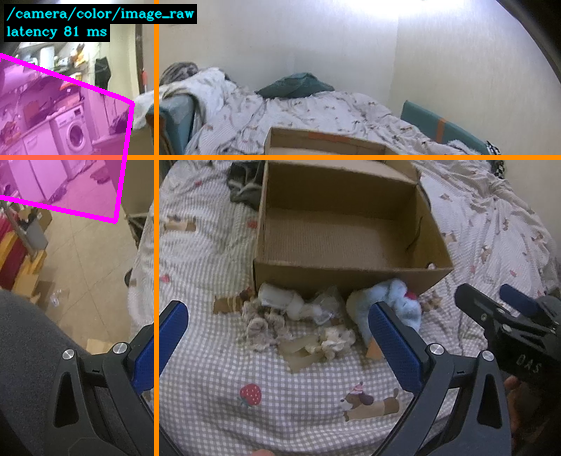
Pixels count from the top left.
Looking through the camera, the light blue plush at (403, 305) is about 21.8 centimeters away.
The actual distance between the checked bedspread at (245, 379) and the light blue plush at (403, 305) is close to 19.7 centimeters.
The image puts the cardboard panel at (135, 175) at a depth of 76.3 centimeters.
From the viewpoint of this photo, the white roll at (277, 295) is 26.6 centimeters away.
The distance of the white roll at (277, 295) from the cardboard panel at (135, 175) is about 86.5 centimeters.
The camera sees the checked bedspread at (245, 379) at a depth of 19.0 centimeters.
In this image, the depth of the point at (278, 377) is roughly 19.9 centimeters.
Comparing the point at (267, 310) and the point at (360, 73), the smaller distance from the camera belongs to the point at (267, 310).
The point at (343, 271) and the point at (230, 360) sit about 16.4 centimeters from each other.
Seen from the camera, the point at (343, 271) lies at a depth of 23.3 centimeters.
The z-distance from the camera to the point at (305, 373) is 20.6 centimeters.
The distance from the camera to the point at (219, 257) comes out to 34.7 centimeters.
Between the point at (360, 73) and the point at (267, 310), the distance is 193.5 centimeters.
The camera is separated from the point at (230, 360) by 21.3 centimeters.
